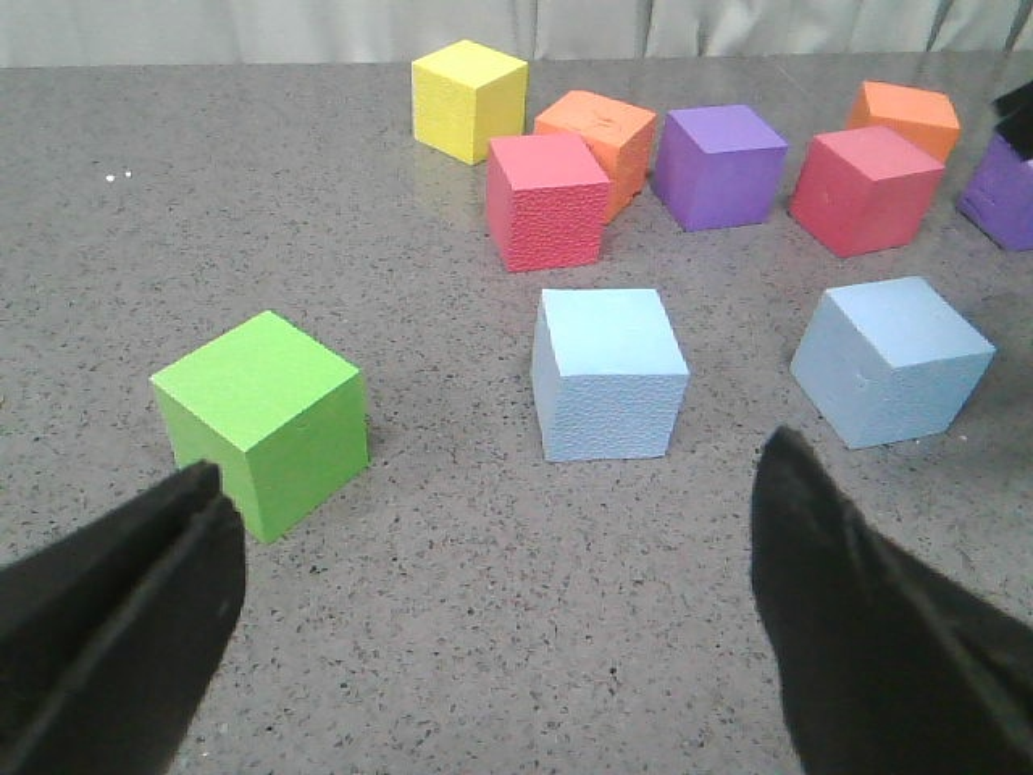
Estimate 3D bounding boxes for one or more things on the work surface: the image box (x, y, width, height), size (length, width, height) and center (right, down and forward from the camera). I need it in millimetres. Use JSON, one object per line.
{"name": "light blue cube", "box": [531, 289, 158, 173], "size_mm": [61, 59, 59], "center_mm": [40, -3, 385]}

